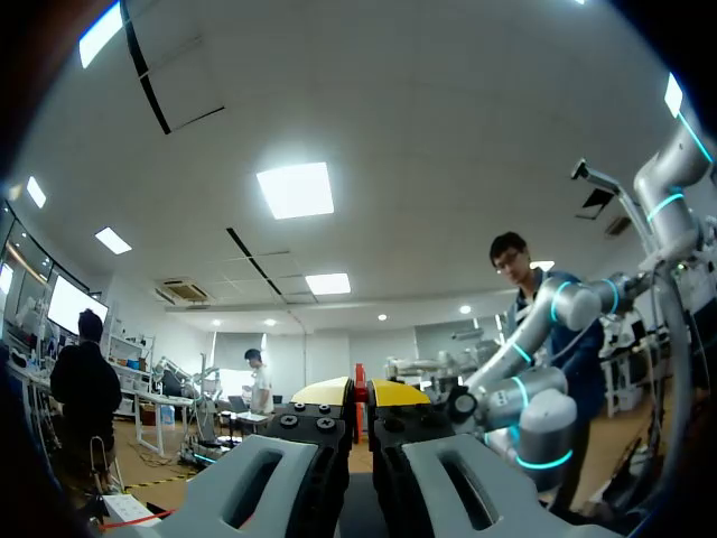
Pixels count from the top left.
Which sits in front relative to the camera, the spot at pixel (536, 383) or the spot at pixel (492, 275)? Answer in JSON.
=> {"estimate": "spot at pixel (536, 383)"}
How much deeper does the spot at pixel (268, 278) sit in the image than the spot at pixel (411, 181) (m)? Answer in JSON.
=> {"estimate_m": 1.36}
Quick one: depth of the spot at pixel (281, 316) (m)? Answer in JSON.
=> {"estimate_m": 4.42}
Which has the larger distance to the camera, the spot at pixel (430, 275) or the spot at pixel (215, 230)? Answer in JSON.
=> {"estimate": "spot at pixel (430, 275)"}
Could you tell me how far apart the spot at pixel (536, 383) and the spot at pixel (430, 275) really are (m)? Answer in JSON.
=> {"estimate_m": 3.19}
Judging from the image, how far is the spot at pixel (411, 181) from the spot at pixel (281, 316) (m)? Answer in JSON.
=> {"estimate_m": 3.62}
